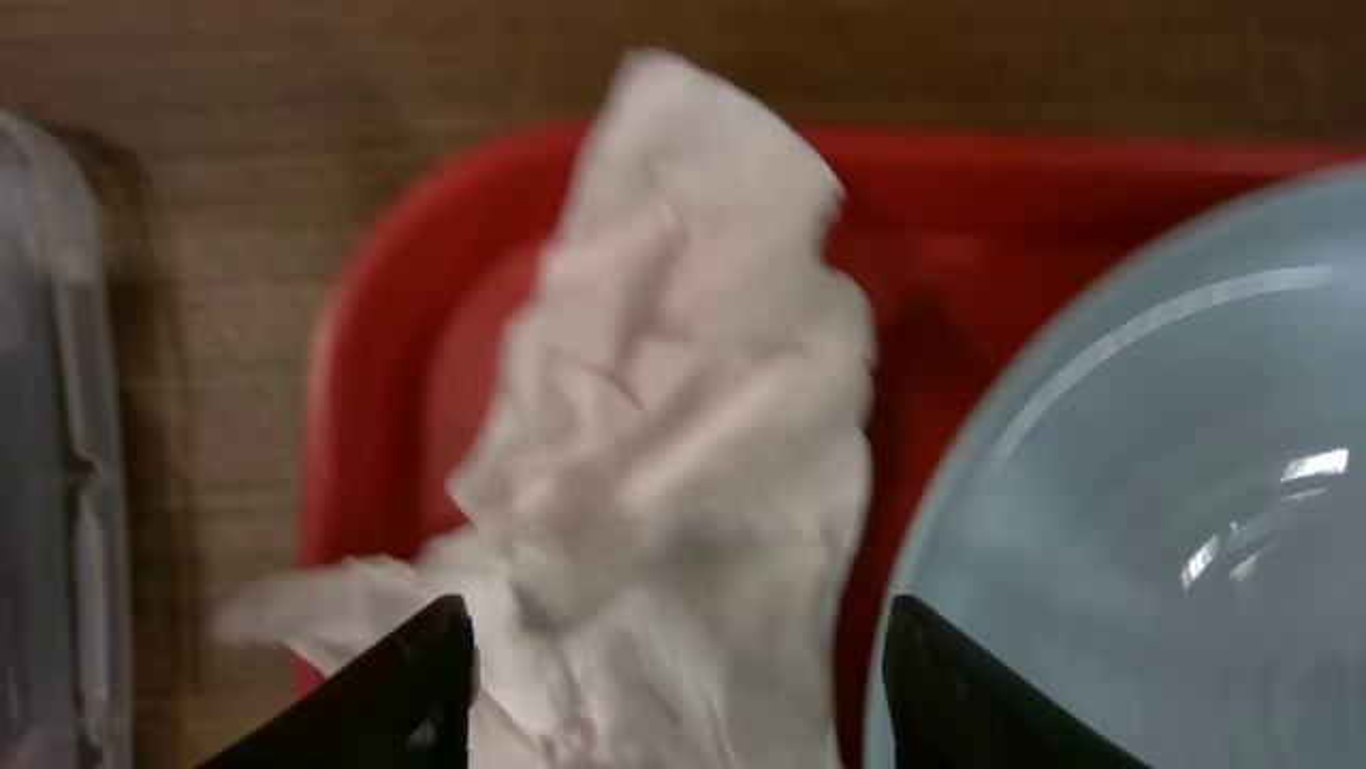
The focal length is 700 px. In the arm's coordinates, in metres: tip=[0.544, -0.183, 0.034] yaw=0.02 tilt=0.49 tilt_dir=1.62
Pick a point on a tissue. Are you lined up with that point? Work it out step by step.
Tissue: pixel (662, 406)
Spot straight below the gripper: (679, 595)
Offset right in the picture ≈ -0.003 m
Offset up in the picture ≈ 0.030 m
Picture right, in the arm's axes = (cos(yaw), sin(yaw)) = (cos(0.02), sin(0.02)) = (1.000, 0.020)
Picture up, in the arm's axes = (-sin(yaw), cos(yaw)) = (-0.020, 1.000)
Move = offset right × picture right + offset up × picture up = -0.003 × (1.000, 0.020) + 0.030 × (-0.020, 1.000) = (-0.004, 0.030) m
Goal = tip + move = (0.544, -0.183) + (-0.004, 0.030) = (0.540, -0.153) m
Length of the move = √((-0.004)² + 0.030²) = 0.030 m
Lined up (within 0.02 m)? 0.030 ≥ 0.02, so no
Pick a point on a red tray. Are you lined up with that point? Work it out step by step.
Red tray: pixel (385, 280)
Spot straight below the gripper: (679, 595)
Offset right in the picture ≈ -0.052 m
Offset up in the picture ≈ 0.051 m
Picture right, in the arm's axes = (cos(yaw), sin(yaw)) = (cos(0.02), sin(0.02)) = (1.000, 0.020)
Picture up, in the arm's axes = (-sin(yaw), cos(yaw)) = (-0.020, 1.000)
Move = offset right × picture right + offset up × picture up = -0.052 × (1.000, 0.020) + 0.051 × (-0.020, 1.000) = (-0.053, 0.050) m
Goal = tip + move = (0.544, -0.183) + (-0.053, 0.050) = (0.491, -0.133) m
Length of the move = √((-0.053)² + 0.050²) = 0.073 m
Lined up (within 0.02 m)? 0.073 ≥ 0.02, so no
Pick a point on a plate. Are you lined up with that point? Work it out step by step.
Plate: pixel (1153, 490)
Spot straight below the gripper: (679, 595)
Offset right in the picture ≈ 0.085 m
Offset up in the picture ≈ 0.016 m
Picture right, in the arm's axes = (cos(yaw), sin(yaw)) = (cos(0.02), sin(0.02)) = (1.000, 0.020)
Picture up, in the arm's axes = (-sin(yaw), cos(yaw)) = (-0.020, 1.000)
Move = offset right × picture right + offset up × picture up = 0.085 × (1.000, 0.020) + 0.016 × (-0.020, 1.000) = (0.085, 0.018) m
Goal = tip + move = (0.544, -0.183) + (0.085, 0.018) = (0.629, -0.165) m
Length of the move = √(0.085² + 0.018²) = 0.087 m
Lined up (within 0.02 m)? 0.087 ≥ 0.02, so no
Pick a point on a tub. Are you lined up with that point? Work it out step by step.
Tub: pixel (54, 428)
Spot straight below the gripper: (679, 595)
Offset right in the picture ≈ -0.114 m
Offset up in the picture ≈ 0.025 m
Picture right, in the arm's axes = (cos(yaw), sin(yaw)) = (cos(0.02), sin(0.02)) = (1.000, 0.020)
Picture up, in the arm's axes = (-sin(yaw), cos(yaw)) = (-0.020, 1.000)
Move = offset right × picture right + offset up × picture up = -0.114 × (1.000, 0.020) + 0.025 × (-0.020, 1.000) = (-0.115, 0.023) m
Goal = tip + move = (0.544, -0.183) + (-0.115, 0.023) = (0.429, -0.160) m
Length of the move = √((-0.115)² + 0.023²) = 0.117 m
Lined up (within 0.02 m)? 0.117 ≥ 0.02, so no
